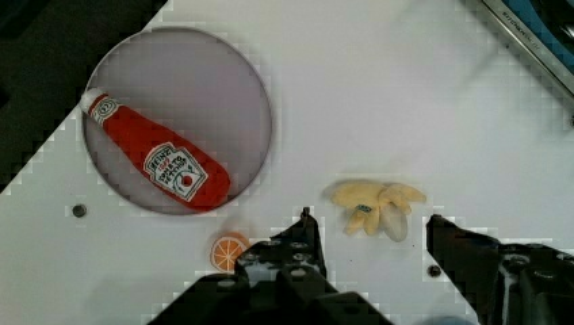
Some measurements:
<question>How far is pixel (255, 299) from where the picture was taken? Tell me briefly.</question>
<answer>Relative to the camera, pixel (255, 299) sits at a depth of 10.6 cm.</answer>
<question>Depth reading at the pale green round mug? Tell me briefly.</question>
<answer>This photo doesn't show any pale green round mug.</answer>
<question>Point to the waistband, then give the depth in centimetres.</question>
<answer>I can't see the waistband here.</answer>
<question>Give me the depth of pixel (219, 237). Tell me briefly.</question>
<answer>The estimated depth of pixel (219, 237) from the camera is 55.3 cm.</answer>
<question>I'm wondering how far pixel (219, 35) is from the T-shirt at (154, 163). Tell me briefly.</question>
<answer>I can't spot any T-shirt.</answer>
